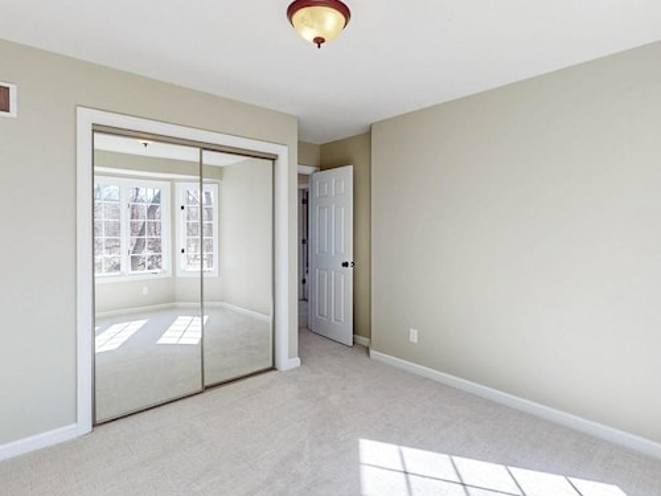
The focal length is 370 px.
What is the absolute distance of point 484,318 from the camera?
10.2ft

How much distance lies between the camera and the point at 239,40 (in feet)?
7.17

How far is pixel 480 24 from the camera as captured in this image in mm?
2046

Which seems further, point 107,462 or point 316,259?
point 316,259

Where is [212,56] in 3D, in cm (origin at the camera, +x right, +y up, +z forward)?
(-78, 125, 238)

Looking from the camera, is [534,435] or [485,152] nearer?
[534,435]

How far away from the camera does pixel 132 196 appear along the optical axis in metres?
2.72

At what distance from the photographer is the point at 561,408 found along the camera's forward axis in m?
2.68

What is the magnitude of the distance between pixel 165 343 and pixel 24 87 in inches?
80.2

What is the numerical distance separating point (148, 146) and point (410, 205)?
2.36 m

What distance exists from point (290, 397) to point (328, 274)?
1850 mm

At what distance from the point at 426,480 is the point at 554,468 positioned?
2.55ft

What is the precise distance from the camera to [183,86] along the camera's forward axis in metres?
2.85

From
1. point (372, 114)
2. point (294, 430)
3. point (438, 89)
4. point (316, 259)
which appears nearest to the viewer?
point (294, 430)

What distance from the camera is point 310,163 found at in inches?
188

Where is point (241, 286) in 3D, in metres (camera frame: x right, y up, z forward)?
(-0.84, -0.36, 3.38)

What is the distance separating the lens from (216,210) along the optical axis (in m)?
3.14

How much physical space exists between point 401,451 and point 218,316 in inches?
72.9

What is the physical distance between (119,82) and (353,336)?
11.3 feet

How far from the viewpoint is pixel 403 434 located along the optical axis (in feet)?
8.14

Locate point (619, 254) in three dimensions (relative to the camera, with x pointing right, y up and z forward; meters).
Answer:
(1.85, -0.04, 2.42)

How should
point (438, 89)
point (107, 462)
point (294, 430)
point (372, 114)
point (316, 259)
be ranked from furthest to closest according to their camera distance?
point (316, 259) > point (372, 114) > point (438, 89) > point (294, 430) > point (107, 462)

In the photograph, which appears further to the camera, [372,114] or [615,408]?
[372,114]
